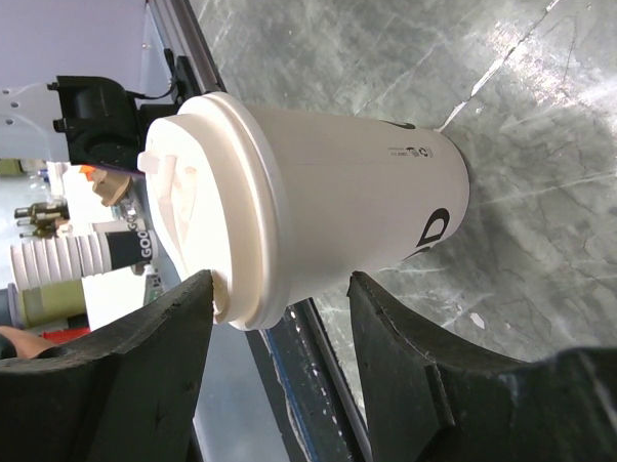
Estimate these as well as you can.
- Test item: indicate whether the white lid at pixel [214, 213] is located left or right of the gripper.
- From what I can see, left.
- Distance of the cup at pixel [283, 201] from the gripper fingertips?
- Distance is 4 centimetres.
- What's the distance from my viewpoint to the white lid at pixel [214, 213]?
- 12 centimetres from the camera.
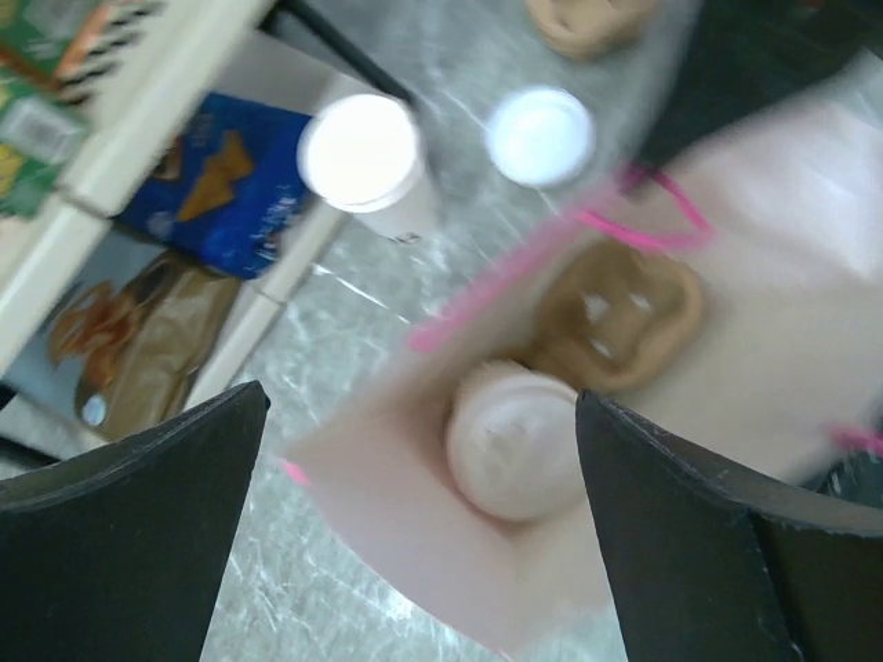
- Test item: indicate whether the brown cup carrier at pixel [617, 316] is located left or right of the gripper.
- From what I can see, right.
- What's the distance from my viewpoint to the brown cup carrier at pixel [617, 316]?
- 42 centimetres from the camera.
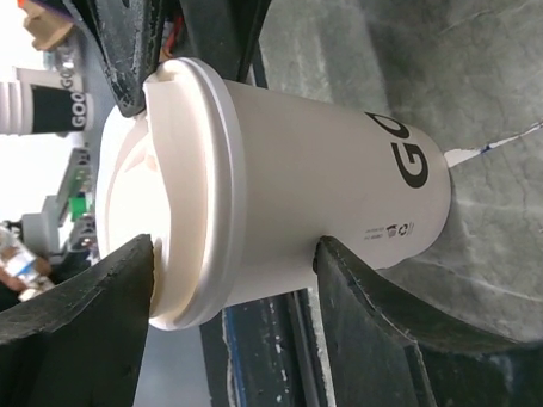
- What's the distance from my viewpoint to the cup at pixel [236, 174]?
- 12 centimetres from the camera.
